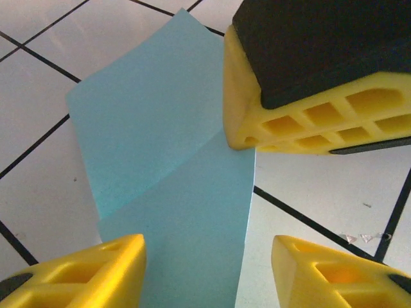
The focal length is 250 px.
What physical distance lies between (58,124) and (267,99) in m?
0.163

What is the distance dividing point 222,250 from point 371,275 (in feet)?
0.234

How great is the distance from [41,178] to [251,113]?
14.5 cm

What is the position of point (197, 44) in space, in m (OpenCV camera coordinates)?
(-0.006, -0.089, 0.203)

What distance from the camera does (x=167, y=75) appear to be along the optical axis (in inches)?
7.41

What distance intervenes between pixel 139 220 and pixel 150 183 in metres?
0.022

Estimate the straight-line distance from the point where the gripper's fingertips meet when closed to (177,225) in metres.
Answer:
0.041

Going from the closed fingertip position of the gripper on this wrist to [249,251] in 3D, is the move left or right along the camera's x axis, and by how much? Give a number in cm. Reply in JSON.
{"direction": "right", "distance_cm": 2.1}

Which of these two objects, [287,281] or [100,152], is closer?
[287,281]

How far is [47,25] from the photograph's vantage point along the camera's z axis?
233 millimetres

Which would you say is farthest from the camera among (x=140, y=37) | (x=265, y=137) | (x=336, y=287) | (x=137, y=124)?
(x=140, y=37)

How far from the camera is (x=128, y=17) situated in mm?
228

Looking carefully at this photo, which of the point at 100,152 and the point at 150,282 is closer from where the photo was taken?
the point at 150,282

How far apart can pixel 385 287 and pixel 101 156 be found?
15.0cm

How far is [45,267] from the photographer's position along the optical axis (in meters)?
0.068

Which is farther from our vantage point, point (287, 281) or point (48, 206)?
point (48, 206)

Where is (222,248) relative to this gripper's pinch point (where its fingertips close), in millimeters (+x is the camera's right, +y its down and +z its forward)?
(8, 12, 31)

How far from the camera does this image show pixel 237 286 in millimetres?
118

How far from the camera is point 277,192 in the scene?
0.138 metres

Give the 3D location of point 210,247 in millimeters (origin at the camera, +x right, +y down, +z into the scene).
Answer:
(3, 45, 125)

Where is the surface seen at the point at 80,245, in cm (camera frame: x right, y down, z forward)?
(-6.6, 4.8, 13.4)

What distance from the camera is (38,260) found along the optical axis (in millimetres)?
132

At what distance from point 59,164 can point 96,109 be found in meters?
0.045

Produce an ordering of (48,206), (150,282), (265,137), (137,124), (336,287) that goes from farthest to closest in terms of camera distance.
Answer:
(137,124) → (48,206) → (150,282) → (265,137) → (336,287)

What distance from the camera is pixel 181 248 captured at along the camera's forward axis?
0.126 m

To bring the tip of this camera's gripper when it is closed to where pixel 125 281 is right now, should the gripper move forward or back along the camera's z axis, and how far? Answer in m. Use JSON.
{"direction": "back", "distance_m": 0.021}

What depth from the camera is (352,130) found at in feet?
0.253
